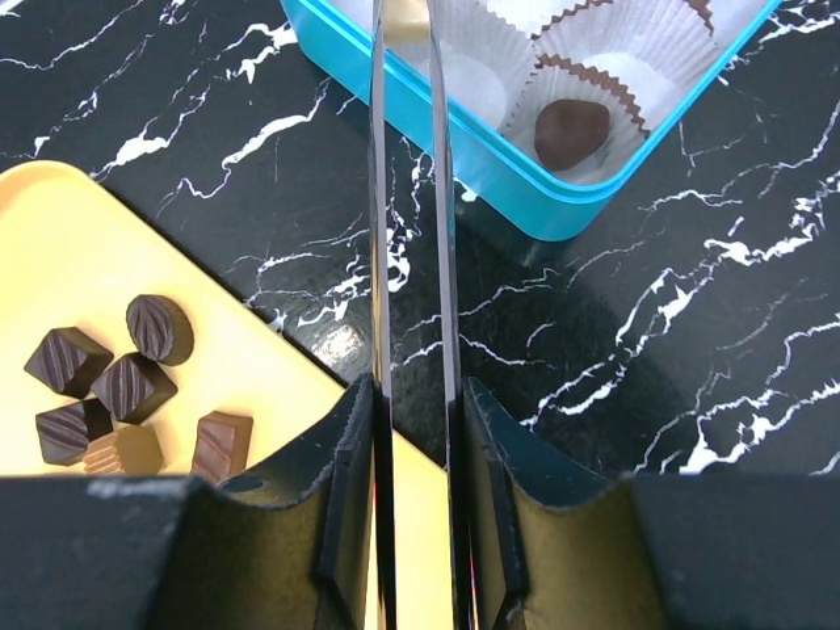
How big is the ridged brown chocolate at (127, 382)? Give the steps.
Real span ≈ 2.7 cm
Edges: (113, 366), (153, 411)
Span in pixels = √((153 - 113)² + (411 - 366)²) = 60 px
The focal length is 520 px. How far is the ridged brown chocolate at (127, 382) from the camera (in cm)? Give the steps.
Distance = focal length · real span / span in pixels = 520 · 2.7 / 60 = 23.4 cm
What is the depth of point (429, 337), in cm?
24.1
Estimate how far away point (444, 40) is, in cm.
23.9
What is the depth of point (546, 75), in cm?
22.5
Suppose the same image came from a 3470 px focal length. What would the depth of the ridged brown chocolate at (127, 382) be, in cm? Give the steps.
Distance = focal length · real span / span in pixels = 3470 · 2.7 / 60 = 156.2 cm
